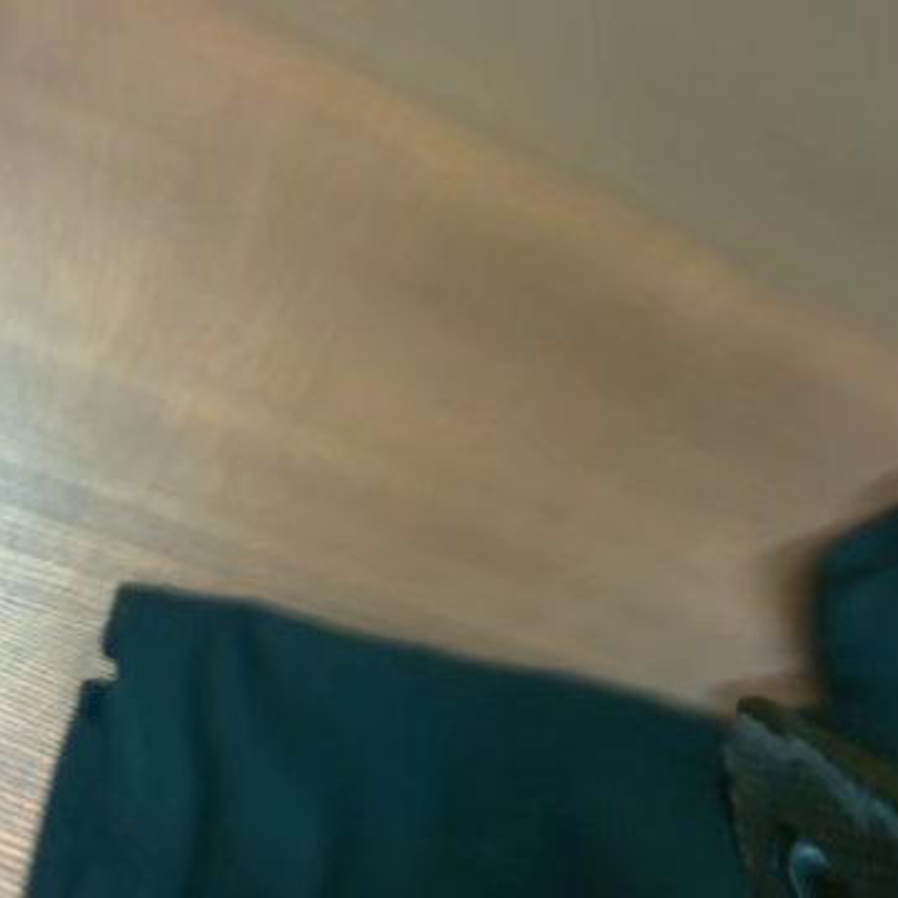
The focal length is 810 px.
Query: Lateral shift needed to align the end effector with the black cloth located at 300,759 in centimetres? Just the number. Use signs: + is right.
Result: -1.2
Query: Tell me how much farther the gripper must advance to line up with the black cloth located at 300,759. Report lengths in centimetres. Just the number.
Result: 12.6
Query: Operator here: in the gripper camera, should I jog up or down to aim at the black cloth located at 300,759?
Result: down
